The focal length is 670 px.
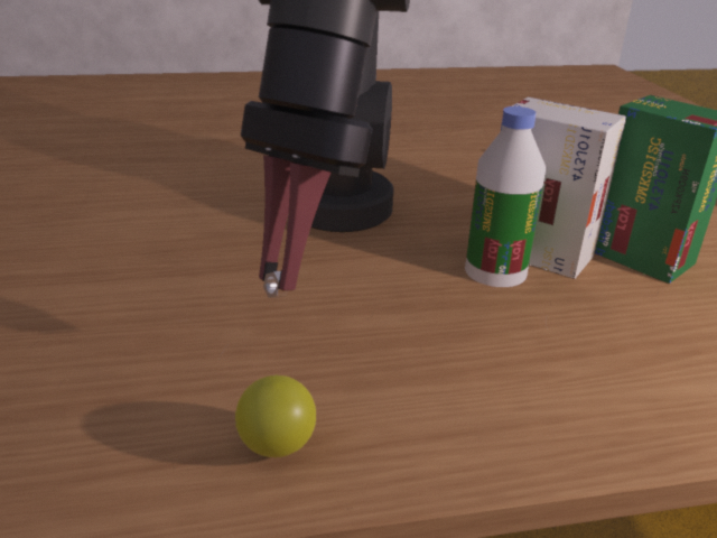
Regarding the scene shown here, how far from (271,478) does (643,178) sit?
47.6 cm

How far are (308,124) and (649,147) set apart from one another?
384mm

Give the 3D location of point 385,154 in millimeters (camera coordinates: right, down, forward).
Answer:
(32, -135, 786)

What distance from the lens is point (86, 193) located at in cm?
85.8

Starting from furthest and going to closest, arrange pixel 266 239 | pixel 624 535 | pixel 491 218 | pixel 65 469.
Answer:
pixel 624 535 > pixel 491 218 > pixel 266 239 > pixel 65 469

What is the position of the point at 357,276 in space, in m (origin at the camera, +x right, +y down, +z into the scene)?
(-0.001, 0.008, 0.697)

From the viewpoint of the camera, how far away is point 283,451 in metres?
0.45

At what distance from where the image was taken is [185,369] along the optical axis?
1.834 feet

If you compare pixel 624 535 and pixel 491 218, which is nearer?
pixel 491 218

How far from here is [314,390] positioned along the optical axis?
0.54 meters

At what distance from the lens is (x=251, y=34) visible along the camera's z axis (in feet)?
4.51

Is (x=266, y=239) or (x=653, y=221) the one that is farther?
(x=653, y=221)

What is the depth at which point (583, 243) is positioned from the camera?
2.243ft

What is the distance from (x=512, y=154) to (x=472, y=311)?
0.503 feet

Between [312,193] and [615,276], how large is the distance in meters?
0.38

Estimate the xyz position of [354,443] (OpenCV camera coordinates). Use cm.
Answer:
(-0.3, 12.8, 49.1)

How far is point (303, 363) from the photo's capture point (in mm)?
570

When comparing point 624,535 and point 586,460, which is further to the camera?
point 624,535

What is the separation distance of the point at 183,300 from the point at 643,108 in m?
0.49

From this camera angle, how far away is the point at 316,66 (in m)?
0.45

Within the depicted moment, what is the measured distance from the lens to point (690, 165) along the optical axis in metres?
0.64

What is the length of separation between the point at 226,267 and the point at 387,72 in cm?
86.5

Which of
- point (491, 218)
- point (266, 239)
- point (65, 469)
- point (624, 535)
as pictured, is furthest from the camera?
point (624, 535)
